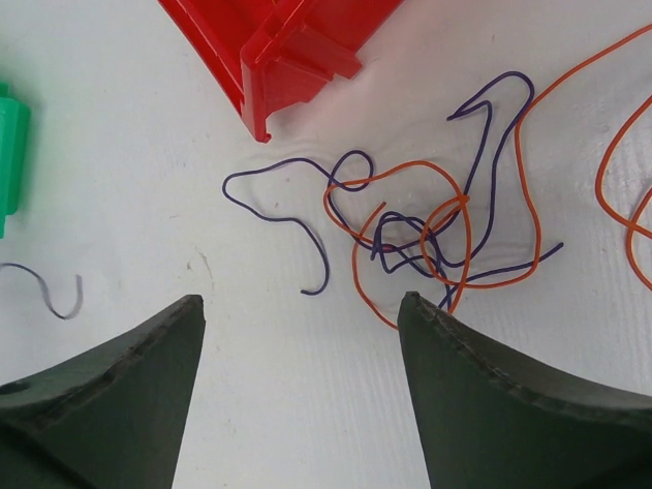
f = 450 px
So how far away from us is the point at (330, 349) in this picture? No need to be exact.
27 cm

If you measured straight from the point at (244, 65) to the point at (330, 349) with a ruler, what would you get? No need to be exact.
17 cm

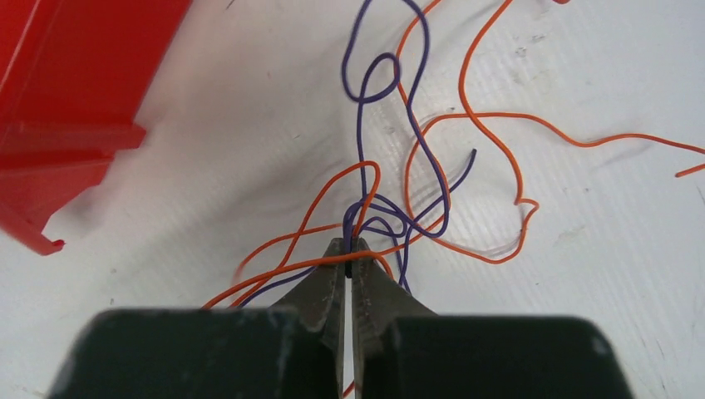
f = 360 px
So how far away from us is the point at (520, 240) in this picture? No need to be exact.
18 cm

If you measured straight from the point at (457, 40) to the point at (202, 248) with a ruler, what would you get? No need to be exact.
16 cm

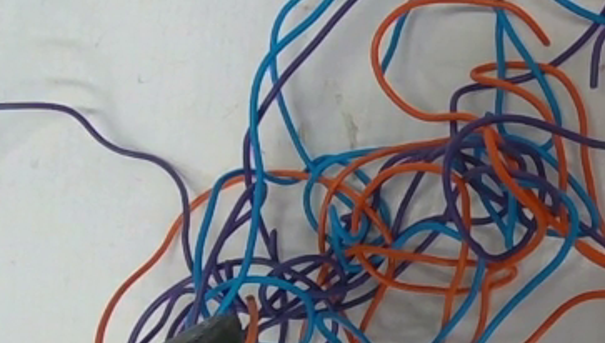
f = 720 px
So how far away from us is the point at (100, 270) in this picture? No need to be exact.
25 cm

If you measured straight from the point at (299, 105) to the point at (392, 195) with a ruler, what would you get? No need to be exact.
4 cm

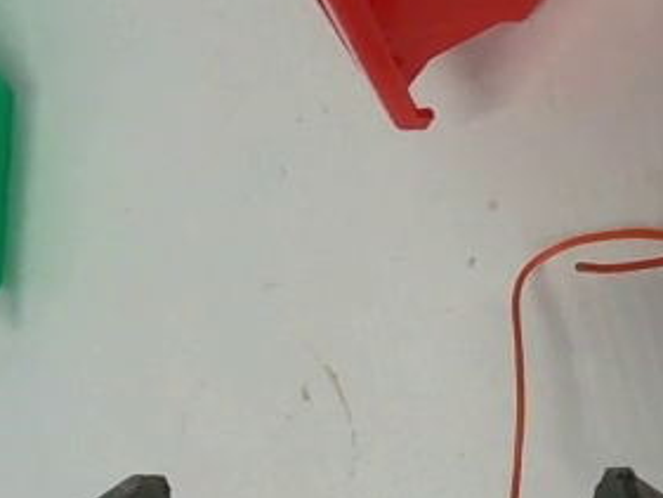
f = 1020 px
So how far away from us is the point at (579, 416) in this picture? No need to be exact.
25 cm

If you measured straight from the point at (95, 74) to the point at (579, 416) with a ruler, what would you get? No need to be exact.
24 cm

